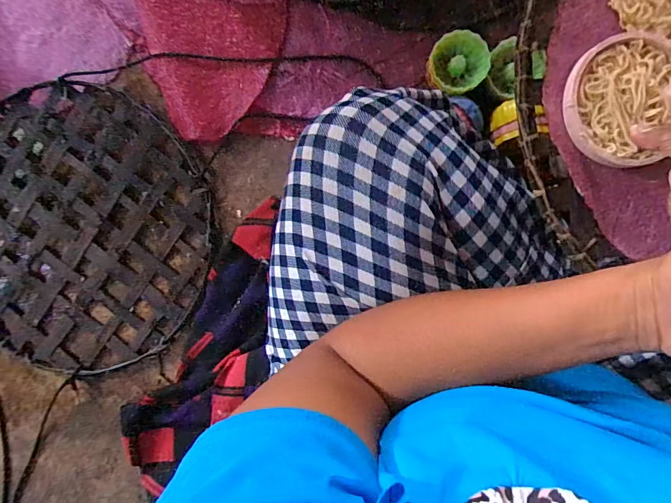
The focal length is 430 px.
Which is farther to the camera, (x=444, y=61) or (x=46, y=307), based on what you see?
(x=46, y=307)

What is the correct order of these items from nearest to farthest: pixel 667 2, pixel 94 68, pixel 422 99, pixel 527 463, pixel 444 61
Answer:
pixel 527 463
pixel 667 2
pixel 422 99
pixel 444 61
pixel 94 68

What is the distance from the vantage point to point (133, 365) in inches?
22.11

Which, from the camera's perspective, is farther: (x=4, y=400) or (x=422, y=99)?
(x=4, y=400)

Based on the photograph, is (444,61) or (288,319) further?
(444,61)

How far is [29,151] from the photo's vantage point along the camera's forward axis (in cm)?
54.6

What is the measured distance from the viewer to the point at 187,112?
51.7 centimetres

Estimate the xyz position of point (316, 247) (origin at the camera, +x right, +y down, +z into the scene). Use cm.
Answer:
(-1.6, -0.3, 34.1)

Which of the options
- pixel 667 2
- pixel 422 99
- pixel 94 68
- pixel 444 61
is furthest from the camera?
pixel 94 68

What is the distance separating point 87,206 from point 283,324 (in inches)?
13.40

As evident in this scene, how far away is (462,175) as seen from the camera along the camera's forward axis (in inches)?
13.26

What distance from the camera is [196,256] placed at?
21.21 inches

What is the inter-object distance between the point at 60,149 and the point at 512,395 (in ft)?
1.89

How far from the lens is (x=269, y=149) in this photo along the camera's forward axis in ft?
1.74

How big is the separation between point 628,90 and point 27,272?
0.69 m

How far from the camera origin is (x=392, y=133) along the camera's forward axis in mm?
322

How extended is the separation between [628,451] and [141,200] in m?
0.54

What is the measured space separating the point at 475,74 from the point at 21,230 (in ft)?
1.93

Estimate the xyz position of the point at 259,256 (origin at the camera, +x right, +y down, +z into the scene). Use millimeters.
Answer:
(-91, 5, 502)

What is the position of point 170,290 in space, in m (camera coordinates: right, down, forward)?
(-0.213, 0.050, 0.542)

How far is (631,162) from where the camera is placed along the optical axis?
29.6 centimetres

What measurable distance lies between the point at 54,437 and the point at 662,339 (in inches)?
26.18

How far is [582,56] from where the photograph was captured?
297 millimetres
